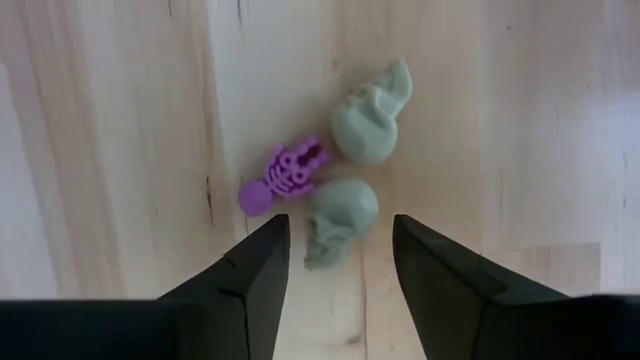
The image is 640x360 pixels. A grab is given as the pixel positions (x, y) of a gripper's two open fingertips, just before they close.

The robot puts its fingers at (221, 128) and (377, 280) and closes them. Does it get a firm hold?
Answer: Yes

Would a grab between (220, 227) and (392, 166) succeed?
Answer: No

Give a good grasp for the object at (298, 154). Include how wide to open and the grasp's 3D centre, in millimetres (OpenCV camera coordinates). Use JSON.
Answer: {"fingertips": [[239, 138], [375, 257]], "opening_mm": 62, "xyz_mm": [-3, 7, 111]}

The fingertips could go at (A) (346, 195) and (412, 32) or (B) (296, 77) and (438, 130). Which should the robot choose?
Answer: B

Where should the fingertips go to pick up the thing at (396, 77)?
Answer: [[304, 91], [427, 131]]

